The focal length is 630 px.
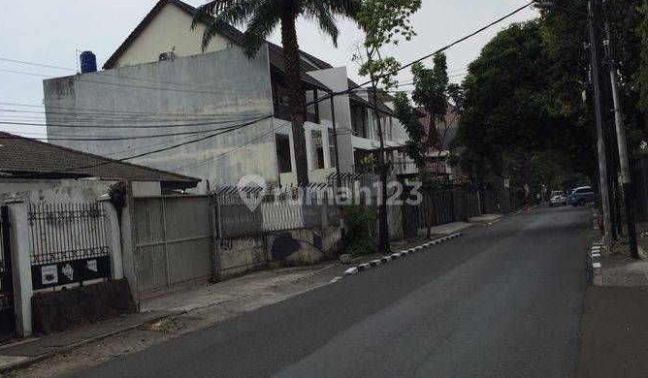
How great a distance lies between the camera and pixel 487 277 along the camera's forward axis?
521 inches

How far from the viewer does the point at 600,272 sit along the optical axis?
42.5 ft

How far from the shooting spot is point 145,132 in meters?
30.7

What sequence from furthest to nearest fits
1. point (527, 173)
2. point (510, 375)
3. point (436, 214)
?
1. point (527, 173)
2. point (436, 214)
3. point (510, 375)

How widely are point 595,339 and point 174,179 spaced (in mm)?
18956

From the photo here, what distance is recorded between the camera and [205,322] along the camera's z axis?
11.2m

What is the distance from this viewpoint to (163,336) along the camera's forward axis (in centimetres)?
1015

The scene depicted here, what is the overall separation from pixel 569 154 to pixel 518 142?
6.43 meters

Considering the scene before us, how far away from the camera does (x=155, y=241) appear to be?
15.6 m

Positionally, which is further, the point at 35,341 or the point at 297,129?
the point at 297,129

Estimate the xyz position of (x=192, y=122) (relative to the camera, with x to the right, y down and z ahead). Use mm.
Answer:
(-6238, -3153, 30079)

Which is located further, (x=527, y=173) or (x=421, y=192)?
(x=527, y=173)

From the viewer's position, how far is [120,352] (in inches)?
359

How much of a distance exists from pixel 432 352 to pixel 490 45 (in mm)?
25357

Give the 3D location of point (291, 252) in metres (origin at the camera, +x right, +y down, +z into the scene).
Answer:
(-1.04, 2.04, 20.25)

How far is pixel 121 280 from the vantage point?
40.6ft

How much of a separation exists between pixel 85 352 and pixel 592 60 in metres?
14.6

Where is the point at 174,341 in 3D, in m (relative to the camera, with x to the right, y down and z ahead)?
(-2.24, 2.29, 9.47)

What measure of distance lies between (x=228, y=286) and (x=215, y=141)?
14.6m

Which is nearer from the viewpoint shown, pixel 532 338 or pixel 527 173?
pixel 532 338

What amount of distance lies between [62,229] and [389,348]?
22.7 feet

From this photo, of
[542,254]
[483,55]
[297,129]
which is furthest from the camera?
[483,55]

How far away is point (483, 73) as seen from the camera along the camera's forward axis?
29529 mm
